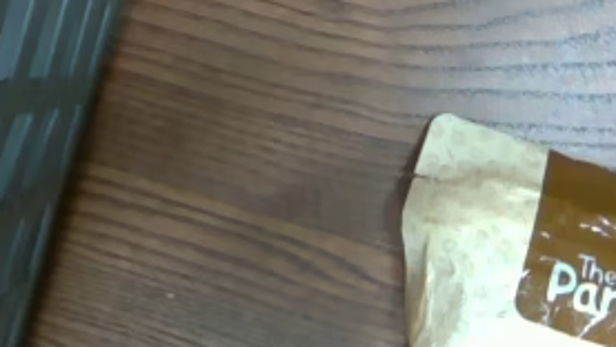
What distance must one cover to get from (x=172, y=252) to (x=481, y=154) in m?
0.127

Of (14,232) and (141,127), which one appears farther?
(141,127)

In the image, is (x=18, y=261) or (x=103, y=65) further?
(x=103, y=65)

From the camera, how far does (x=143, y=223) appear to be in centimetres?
29.3

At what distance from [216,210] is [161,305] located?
0.046m

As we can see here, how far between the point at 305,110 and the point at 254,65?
0.087 ft

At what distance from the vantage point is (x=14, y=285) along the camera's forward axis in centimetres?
26.5

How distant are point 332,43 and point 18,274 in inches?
5.69

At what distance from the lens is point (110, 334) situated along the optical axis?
11.81 inches

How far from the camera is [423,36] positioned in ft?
0.896

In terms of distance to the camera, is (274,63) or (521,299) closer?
(521,299)

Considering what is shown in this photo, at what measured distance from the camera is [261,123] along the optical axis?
283 millimetres

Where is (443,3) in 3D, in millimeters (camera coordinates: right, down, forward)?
(51, -65, 271)

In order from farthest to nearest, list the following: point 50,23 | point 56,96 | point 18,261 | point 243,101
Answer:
point 243,101, point 18,261, point 56,96, point 50,23

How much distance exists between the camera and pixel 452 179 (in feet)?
0.869

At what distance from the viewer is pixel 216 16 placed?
28.0 centimetres

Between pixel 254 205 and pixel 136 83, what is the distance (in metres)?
0.068

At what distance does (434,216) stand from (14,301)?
6.24 inches

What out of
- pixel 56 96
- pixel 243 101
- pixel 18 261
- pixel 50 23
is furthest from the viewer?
pixel 243 101

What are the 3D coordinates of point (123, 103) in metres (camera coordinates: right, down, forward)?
(-0.075, -0.029, 0.288)

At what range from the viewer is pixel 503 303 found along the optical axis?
0.249 m

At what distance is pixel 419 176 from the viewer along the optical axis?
0.270m

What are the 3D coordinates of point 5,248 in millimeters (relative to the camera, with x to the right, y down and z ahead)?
(-100, 24, 238)
